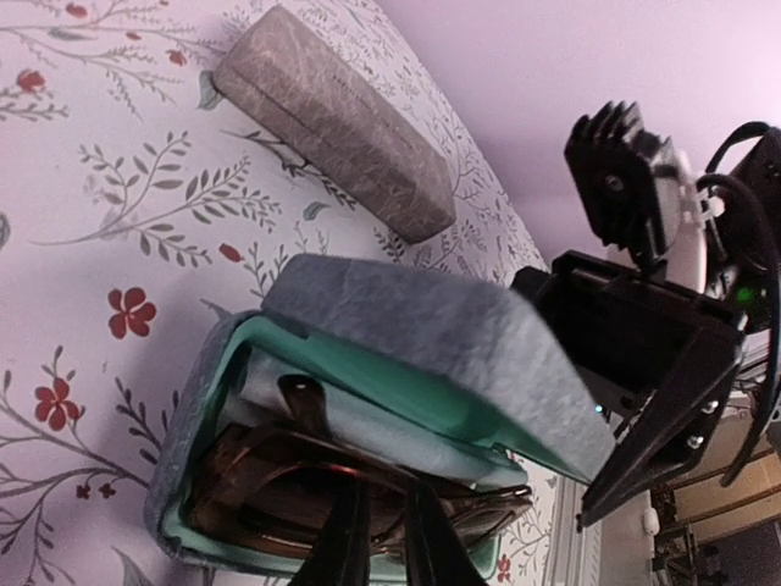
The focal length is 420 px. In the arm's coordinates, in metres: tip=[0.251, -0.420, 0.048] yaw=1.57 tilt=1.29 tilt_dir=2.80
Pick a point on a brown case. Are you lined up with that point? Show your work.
Brown case: pixel (281, 73)
Going straight down, the gripper lands at: (388, 497)
Gap right in the image ≈ -0.061 m
Gap up in the image ≈ 0.159 m
Image right, in the arm's axes = (cos(yaw), sin(yaw)) = (cos(1.57), sin(1.57)) = (0.001, 1.000)
Image up, in the arm's axes = (-sin(yaw), cos(yaw)) = (-1.000, 0.001)
Move = gap right * image right + gap up * image up = -0.061 * (0.001, 1.000) + 0.159 * (-1.000, 0.001) = (-0.159, -0.061) m
Goal = tip + move = (0.251, -0.420) + (-0.159, -0.061) = (0.092, -0.481) m
Distance to move = sqrt((-0.159)^2 + (-0.061)^2) = 0.170 m
Lined up (within 0.02 m)? 0.170 >= 0.02, so no
